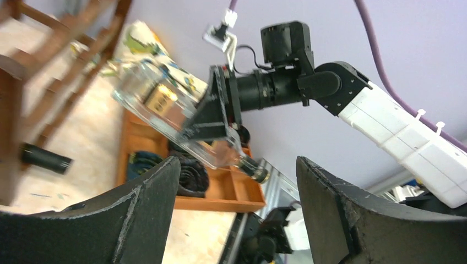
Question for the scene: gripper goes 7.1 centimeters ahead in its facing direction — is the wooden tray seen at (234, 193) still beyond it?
Yes
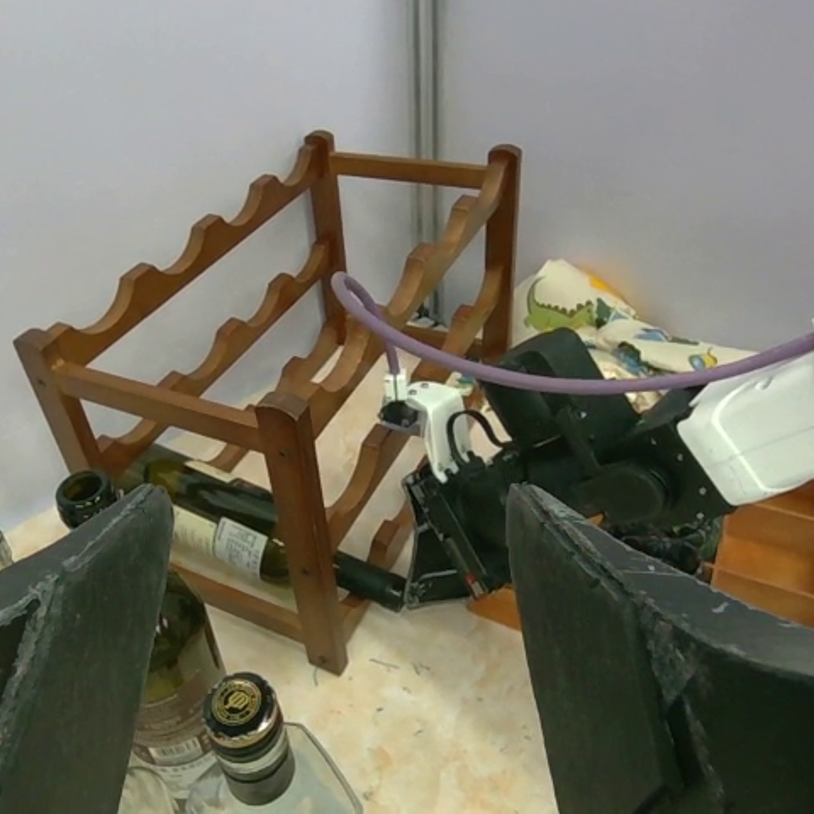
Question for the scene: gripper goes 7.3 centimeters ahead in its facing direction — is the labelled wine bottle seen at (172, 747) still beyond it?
No
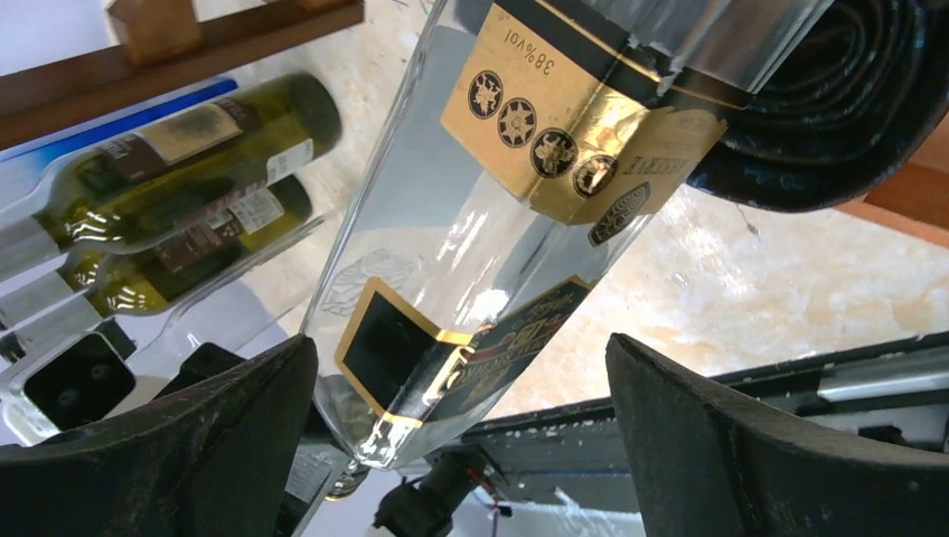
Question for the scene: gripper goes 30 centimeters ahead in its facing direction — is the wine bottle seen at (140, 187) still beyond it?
No
